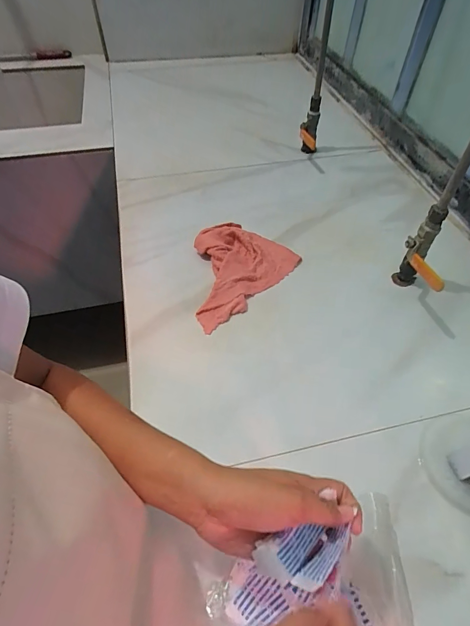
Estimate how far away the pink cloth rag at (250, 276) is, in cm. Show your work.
Edge pixels: (210, 227), (210, 334)
Real span ≈ 17.2 cm
Span in the image = 334 - 227 = 107 px
Focal length ≈ 360 px
Distance = focal length * real span / span in the image = 360 * 17.2 / 107 = 57.9 cm
